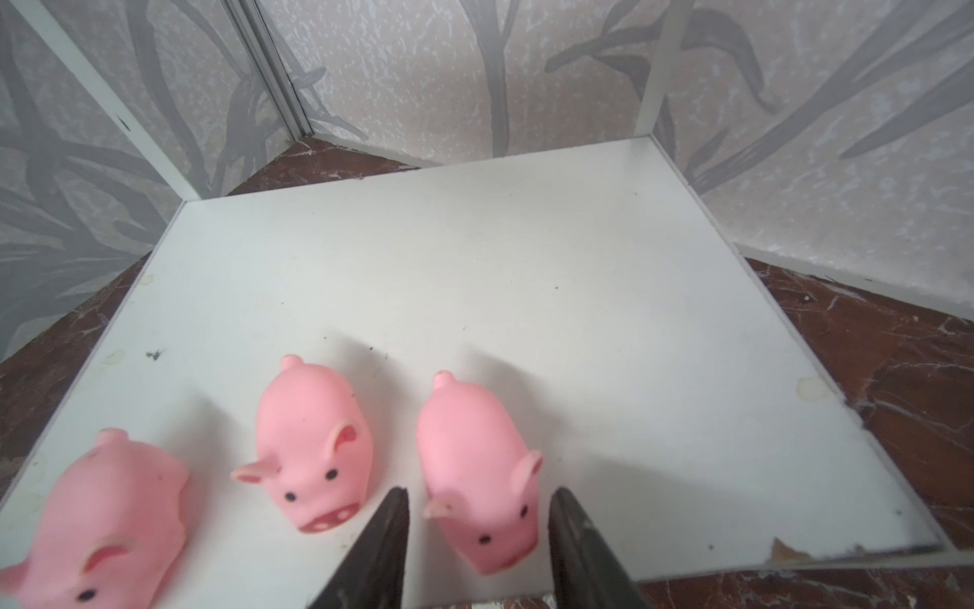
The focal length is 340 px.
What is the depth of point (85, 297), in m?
0.458
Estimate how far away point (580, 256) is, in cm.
15.9
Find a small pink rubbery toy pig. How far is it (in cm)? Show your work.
Location: (478, 462)
Opposite edges: (424, 476), (540, 466)
Span in pixels = √((540 - 424)² + (476 - 466)²) = 116 px
True span ≈ 3.1 cm
Depth = focal length · true span / span in pixels = 340 · 3.1 / 116 = 9.1 cm
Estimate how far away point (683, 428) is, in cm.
11.3
